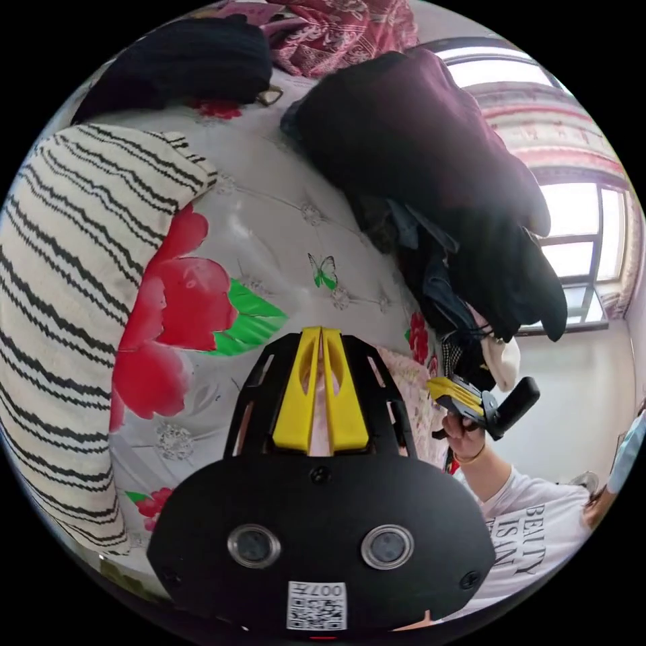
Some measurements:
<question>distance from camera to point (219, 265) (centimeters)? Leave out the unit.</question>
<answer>13.8</answer>
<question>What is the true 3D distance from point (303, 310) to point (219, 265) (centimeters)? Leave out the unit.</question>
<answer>9.5</answer>
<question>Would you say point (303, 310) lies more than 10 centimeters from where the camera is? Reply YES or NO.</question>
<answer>YES.</answer>
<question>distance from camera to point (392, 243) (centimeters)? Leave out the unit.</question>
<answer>30.5</answer>
